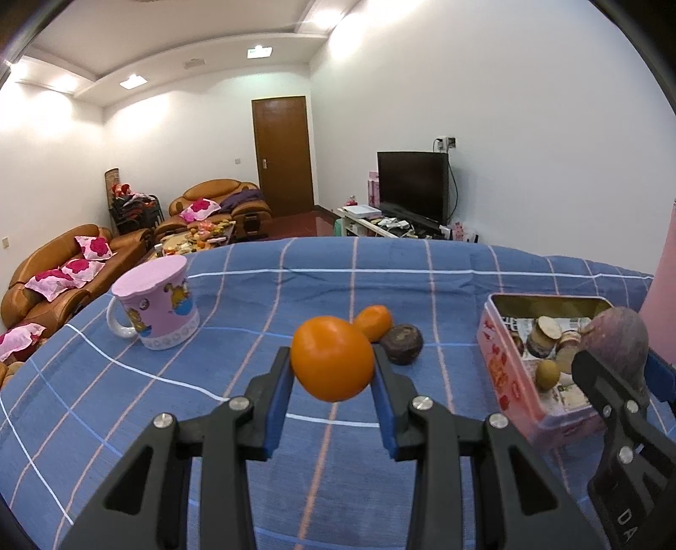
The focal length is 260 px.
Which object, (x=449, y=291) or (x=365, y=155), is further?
(x=365, y=155)

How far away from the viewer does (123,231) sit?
2856mm

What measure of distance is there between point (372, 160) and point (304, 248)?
2363 millimetres

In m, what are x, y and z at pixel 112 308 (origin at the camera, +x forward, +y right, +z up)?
(0.233, -0.267, -0.024)

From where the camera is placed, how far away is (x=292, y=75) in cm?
319.7

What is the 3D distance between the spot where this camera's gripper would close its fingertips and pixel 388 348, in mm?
103

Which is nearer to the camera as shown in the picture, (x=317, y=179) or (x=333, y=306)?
(x=333, y=306)

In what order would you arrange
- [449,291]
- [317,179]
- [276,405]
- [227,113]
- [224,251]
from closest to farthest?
[276,405]
[449,291]
[224,251]
[227,113]
[317,179]

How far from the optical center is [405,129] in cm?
168.4

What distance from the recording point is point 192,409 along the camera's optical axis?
6.93 inches

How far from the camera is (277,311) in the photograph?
0.967ft

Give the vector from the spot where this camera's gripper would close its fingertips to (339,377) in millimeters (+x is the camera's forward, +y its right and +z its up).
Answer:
(-37, 4, 2)

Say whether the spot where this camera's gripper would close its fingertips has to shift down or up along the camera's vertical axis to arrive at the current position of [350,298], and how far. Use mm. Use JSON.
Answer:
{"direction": "up", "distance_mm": 24}

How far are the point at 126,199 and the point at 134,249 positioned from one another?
4.131 feet

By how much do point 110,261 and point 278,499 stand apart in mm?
2954

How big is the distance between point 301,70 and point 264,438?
16.027 ft

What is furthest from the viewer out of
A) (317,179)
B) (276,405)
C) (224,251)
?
(317,179)

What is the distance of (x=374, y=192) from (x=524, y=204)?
1.431 meters

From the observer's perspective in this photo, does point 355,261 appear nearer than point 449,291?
No

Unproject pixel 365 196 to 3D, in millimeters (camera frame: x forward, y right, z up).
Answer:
(2632, 381, 998)

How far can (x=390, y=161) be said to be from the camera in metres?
1.748

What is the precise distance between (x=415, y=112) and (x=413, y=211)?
78.2cm

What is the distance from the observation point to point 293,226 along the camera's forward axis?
3.663 metres

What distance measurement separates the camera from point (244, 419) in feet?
0.229

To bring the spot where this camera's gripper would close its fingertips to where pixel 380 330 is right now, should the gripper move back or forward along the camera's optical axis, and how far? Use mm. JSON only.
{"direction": "forward", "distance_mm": 107}

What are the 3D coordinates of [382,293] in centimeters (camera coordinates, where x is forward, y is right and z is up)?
(28.1, 5.7, -0.4)

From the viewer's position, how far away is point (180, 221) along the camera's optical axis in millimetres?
2802
